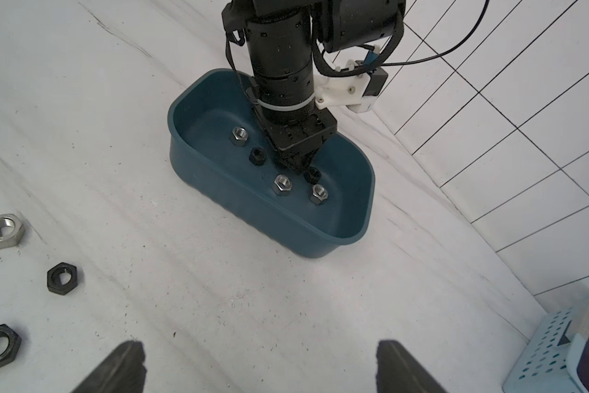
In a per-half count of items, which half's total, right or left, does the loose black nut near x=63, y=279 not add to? Right.
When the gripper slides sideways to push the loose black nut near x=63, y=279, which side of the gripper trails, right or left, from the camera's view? Right.
